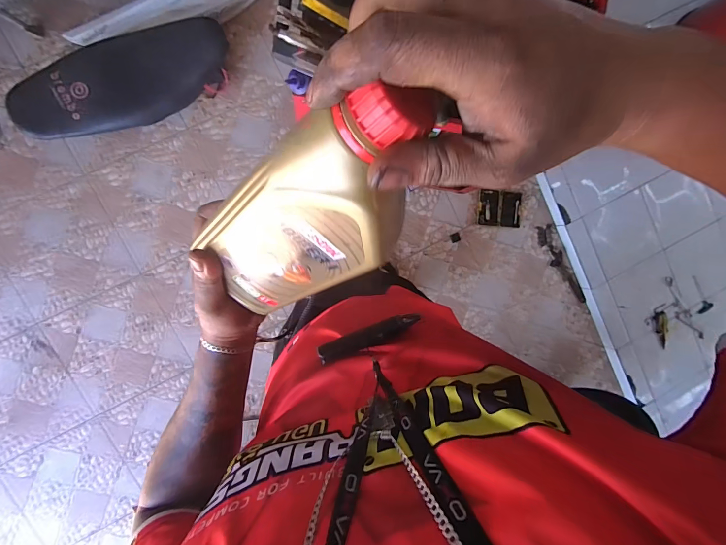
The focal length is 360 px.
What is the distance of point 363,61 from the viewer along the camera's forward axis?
0.14 metres

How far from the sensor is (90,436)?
1314mm

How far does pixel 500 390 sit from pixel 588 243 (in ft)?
5.13

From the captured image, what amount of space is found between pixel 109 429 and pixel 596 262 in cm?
205.9

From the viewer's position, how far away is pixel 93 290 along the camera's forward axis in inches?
51.32

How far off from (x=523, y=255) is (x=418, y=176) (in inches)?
60.74

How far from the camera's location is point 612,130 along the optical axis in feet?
0.54

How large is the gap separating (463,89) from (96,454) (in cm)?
173.1

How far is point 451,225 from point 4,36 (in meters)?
1.70

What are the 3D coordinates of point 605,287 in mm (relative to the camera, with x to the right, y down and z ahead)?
(1067, 64, 1584)

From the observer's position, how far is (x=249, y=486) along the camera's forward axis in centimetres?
27.2

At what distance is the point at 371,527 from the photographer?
0.21m

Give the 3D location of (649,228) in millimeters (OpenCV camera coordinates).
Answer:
(1245, -189, 1562)

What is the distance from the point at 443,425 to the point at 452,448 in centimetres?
1.9

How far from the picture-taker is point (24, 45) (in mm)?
1214

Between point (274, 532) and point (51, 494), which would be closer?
point (274, 532)

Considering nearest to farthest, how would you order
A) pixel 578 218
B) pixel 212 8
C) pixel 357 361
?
pixel 357 361 → pixel 212 8 → pixel 578 218

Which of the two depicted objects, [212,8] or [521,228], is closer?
[212,8]

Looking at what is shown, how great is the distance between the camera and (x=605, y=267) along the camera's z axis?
1568 millimetres

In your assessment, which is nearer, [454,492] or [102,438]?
[454,492]

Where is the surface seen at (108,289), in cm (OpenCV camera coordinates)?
(-92.7, 6.2, 131.0)

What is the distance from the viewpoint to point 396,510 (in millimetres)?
218

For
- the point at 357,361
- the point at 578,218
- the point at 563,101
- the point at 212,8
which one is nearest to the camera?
the point at 563,101
